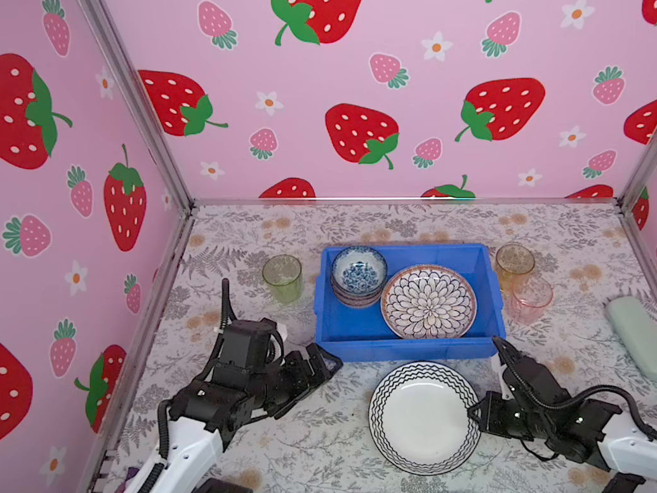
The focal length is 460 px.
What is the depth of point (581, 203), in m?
1.25
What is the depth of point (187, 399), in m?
0.57
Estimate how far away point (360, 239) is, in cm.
116.5
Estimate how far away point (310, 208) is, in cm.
123.7
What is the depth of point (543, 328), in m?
1.01
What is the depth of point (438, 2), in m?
0.89
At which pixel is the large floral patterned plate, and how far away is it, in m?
(421, 302), 1.027 m
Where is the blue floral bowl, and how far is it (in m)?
(358, 270), 1.008 m
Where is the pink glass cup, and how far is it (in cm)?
(530, 298), 103.6 cm
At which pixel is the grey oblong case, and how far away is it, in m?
(629, 317), 0.982 m
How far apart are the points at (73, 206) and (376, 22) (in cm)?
66.4
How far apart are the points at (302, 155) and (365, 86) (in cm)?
25.7
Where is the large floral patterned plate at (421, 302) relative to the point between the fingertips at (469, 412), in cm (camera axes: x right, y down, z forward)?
-7.4, -18.3, 16.9
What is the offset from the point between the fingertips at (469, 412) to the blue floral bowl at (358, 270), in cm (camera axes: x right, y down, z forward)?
-21.2, -25.5, 15.0
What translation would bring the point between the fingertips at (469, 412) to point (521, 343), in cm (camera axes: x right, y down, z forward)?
13.3, -10.2, 12.3
